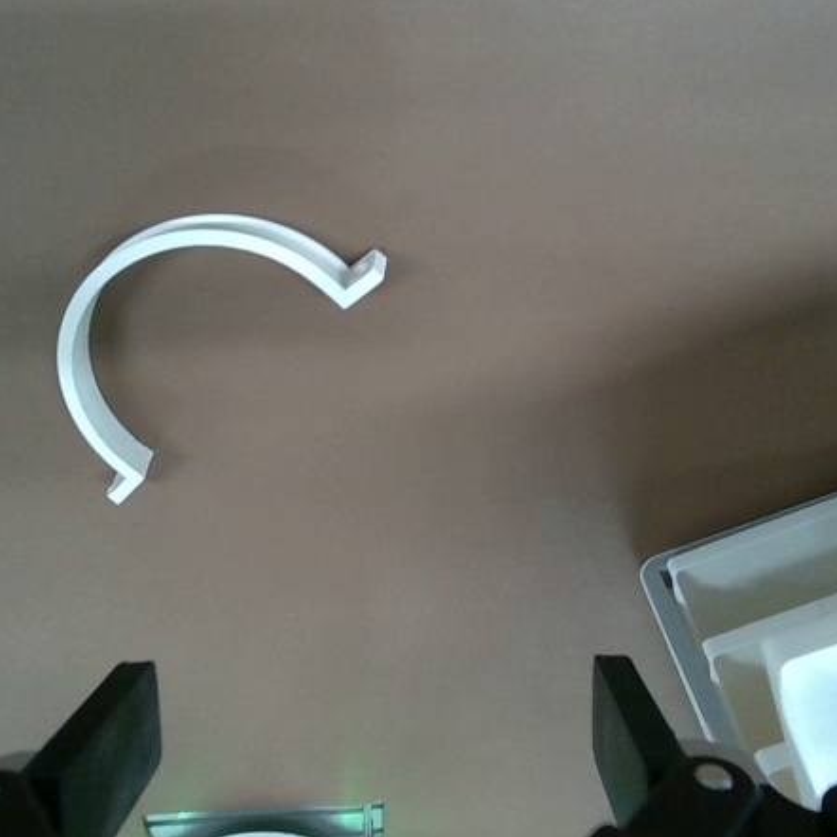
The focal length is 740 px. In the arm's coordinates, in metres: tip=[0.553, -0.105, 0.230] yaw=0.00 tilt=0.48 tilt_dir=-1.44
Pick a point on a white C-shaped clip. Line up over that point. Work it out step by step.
White C-shaped clip: pixel (347, 283)
Where the gripper would land: (369, 287)
Gap right in the picture ≈ -0.011 m
Gap up in the picture ≈ 0.002 m
Picture right, in the arm's axes = (cos(yaw), sin(yaw)) = (cos(0.00), sin(0.00)) = (1.000, 0.000)
Picture up, in the arm's axes = (-sin(yaw), cos(yaw)) = (0.000, 1.000)
Move = gap right * picture right + gap up * picture up = -0.011 * (1.000, 0.000) + 0.002 * (0.000, 1.000) = (-0.011, 0.002) m
Goal = tip + move = (0.553, -0.105) + (-0.011, 0.002) = (0.542, -0.103) m
Distance to move = sqrt((-0.011)^2 + 0.002^2) = 0.011 m
Lined up before moving (within 0.02 m)? 0.011 < 0.02, so yes
